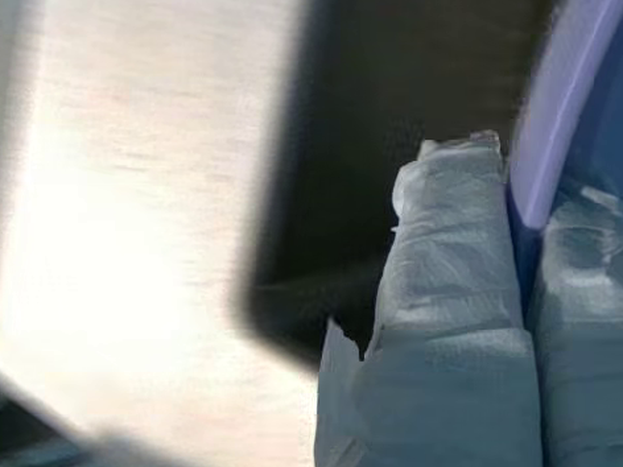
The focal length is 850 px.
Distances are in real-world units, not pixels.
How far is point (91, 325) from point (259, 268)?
0.107 meters

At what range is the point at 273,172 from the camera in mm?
358

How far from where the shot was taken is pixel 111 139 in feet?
1.341

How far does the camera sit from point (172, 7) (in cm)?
37.5

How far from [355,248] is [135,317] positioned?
0.351 feet

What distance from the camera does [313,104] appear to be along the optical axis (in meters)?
0.355

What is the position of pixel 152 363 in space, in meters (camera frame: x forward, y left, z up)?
(0.408, 0.072, -0.060)

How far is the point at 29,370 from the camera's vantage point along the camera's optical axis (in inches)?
18.51

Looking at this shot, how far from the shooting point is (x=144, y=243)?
0.401 metres

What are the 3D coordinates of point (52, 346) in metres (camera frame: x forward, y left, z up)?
(0.455, 0.129, -0.057)

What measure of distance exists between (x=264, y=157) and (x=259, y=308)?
66mm

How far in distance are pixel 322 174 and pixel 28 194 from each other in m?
0.166

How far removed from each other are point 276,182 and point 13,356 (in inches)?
8.01

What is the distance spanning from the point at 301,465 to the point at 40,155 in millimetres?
206

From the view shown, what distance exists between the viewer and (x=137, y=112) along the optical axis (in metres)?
0.395

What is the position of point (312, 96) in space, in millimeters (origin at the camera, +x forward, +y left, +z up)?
(354, -1, 56)

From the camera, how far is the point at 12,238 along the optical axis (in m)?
0.467

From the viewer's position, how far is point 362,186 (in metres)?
0.402
